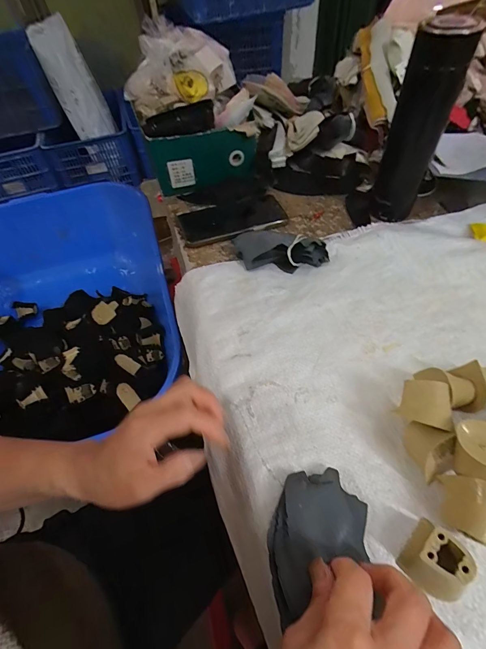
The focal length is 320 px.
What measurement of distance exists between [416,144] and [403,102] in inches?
2.12

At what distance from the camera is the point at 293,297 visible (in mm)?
420

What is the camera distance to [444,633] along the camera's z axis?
0.186m

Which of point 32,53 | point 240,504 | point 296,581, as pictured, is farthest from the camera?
point 32,53

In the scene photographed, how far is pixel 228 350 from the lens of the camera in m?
0.375

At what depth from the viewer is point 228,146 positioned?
533 mm

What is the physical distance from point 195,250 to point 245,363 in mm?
208

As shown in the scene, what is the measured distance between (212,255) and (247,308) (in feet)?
0.400

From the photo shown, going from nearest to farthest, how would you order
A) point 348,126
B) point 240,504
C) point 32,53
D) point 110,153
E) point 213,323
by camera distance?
point 240,504 < point 213,323 < point 348,126 < point 32,53 < point 110,153

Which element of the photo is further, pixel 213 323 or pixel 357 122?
pixel 357 122

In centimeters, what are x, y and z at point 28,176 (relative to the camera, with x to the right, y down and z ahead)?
(-103.2, -71.4, 155.5)

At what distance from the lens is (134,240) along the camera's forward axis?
80.2 centimetres

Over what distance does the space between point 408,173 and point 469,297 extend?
0.192m

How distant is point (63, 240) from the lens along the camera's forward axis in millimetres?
778

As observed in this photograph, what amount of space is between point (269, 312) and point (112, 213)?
547mm

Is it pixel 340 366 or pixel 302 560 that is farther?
pixel 340 366

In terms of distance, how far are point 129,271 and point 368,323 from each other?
626mm

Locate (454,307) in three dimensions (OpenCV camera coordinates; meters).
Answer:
(0.262, -0.021, 0.399)

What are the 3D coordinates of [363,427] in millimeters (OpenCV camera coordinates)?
(120, 102, 320)

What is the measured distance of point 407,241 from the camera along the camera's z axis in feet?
1.492

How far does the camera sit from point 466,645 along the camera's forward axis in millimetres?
227

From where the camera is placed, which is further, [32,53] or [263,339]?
[32,53]

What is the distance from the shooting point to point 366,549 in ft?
0.855
